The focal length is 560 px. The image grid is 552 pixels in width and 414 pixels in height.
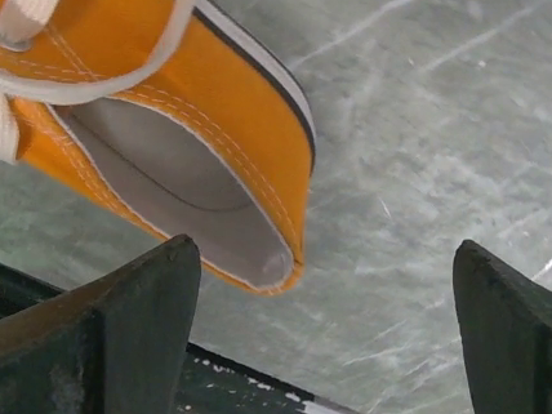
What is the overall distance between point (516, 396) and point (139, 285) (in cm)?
7.1

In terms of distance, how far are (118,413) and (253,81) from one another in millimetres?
104

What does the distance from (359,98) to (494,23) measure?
0.060 metres

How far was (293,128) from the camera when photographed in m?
0.183

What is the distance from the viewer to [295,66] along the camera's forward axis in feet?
0.696

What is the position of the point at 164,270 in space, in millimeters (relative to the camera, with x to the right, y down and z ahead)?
(-23, 13, 124)

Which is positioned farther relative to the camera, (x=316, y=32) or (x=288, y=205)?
(x=316, y=32)

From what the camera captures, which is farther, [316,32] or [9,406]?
[316,32]

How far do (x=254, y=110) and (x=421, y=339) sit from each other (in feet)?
0.673

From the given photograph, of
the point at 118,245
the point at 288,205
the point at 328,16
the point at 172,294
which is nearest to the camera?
the point at 172,294

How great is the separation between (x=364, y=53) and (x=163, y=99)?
94 millimetres

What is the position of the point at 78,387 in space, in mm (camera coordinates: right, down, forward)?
(-29, 27, 88)

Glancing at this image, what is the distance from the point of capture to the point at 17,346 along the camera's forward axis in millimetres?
82

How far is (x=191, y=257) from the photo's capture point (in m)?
0.145

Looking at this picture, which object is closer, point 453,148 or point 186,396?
point 453,148

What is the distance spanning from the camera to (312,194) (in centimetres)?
25.0

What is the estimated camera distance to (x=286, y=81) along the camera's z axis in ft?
0.665

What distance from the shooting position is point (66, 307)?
0.101 m

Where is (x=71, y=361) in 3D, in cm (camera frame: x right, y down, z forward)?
(-2.9, 2.2, 8.5)

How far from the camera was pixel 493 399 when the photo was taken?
104 millimetres

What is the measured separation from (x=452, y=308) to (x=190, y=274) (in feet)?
0.672

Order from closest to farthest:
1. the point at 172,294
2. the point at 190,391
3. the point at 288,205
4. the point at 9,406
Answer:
the point at 9,406 → the point at 172,294 → the point at 288,205 → the point at 190,391

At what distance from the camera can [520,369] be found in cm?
8.6
